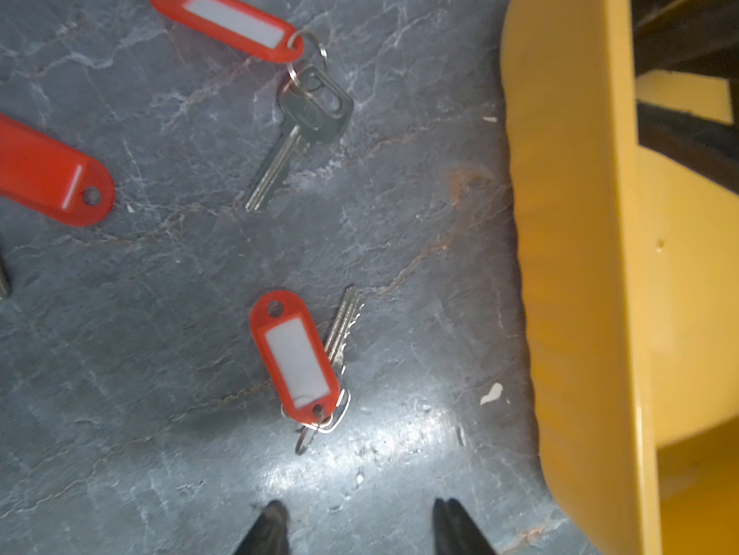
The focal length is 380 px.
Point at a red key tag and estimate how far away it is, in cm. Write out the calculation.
Pixel: (280, 320)
Endpoints: (268, 294), (322, 420)
Apparent size = sqrt((322 - 268)^2 + (420 - 294)^2) = 137 px
Physical size ≈ 4.9 cm
Distance from the camera = focal length * physical size / apparent size = 380 * 4.9 / 137 = 13.6 cm
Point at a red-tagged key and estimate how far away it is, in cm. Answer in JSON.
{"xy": [194, 4], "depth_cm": 11.8}
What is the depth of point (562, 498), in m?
0.148
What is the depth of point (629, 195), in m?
0.091
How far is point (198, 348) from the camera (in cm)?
13.6
